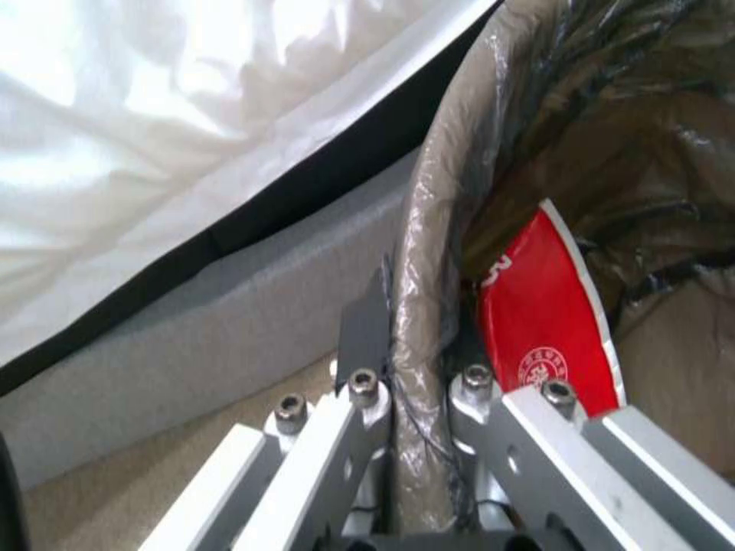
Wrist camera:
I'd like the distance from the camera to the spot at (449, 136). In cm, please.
11.5 cm

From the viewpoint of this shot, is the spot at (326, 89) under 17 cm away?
No

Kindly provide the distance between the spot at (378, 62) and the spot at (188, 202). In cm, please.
20.2 cm

